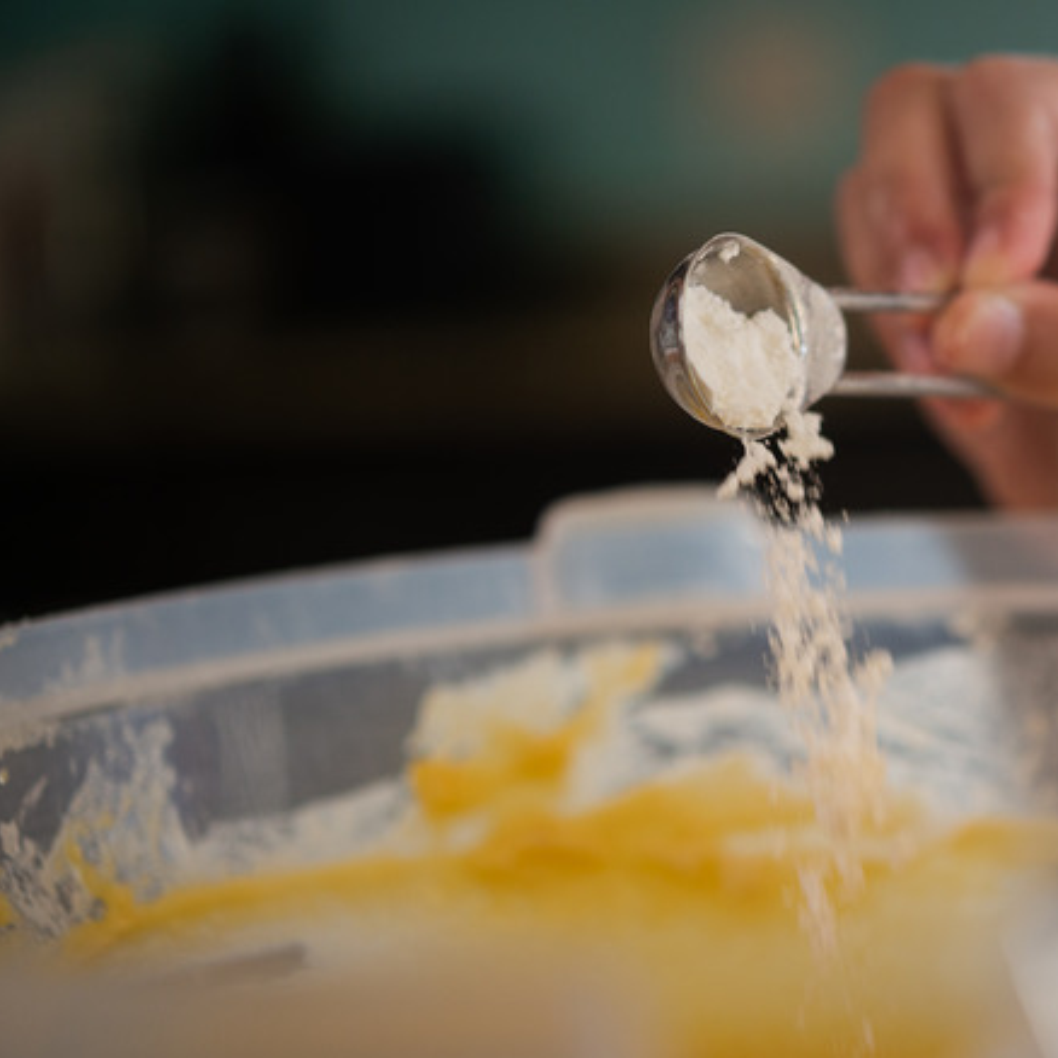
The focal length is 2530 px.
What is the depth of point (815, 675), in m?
0.497
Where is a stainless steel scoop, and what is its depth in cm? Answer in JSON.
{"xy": [803, 322], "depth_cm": 49.4}
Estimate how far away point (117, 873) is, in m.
0.495
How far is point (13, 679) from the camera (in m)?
0.476
